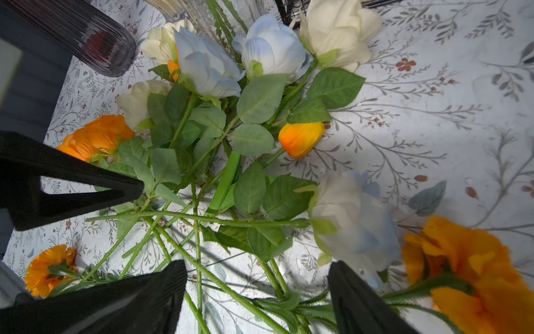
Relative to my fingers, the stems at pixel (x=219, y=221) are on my left.
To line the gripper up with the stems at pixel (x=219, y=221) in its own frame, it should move 4.1 cm left and 4.6 cm down.
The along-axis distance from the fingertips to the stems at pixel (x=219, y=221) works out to 8.3 cm.
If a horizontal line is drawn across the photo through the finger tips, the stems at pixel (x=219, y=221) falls above it.
